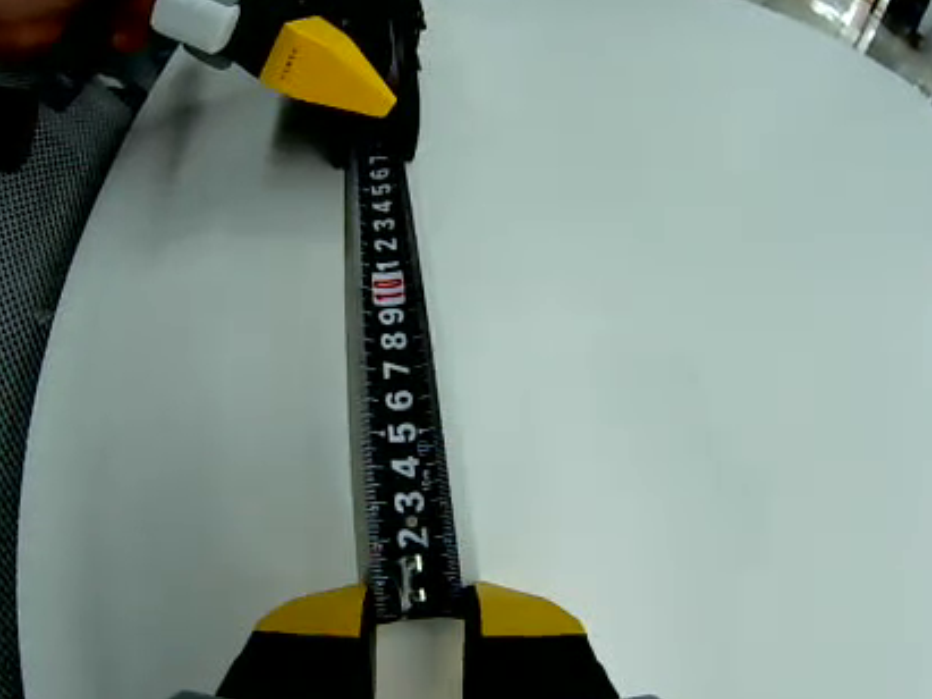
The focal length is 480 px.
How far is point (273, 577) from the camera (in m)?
0.129
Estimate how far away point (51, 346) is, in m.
0.165
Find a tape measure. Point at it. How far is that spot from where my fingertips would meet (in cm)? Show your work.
Where the fingertips would meet: pixel (434, 567), depth ≈ 12.5 cm
Tape measure: pixel (411, 575), depth ≈ 10.8 cm
Forward = object depth - fingertip depth = 10.8 - 12.5 = -1.7 cm
Right of the fingertips ≈ -0.6 cm
Down from the fingertips ≈ -0.7 cm
Total distance = √(forward² + right² + down²) = √((-1.7)² + (-0.6)² + (-0.7)²) = 1.9 cm
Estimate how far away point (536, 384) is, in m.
0.156
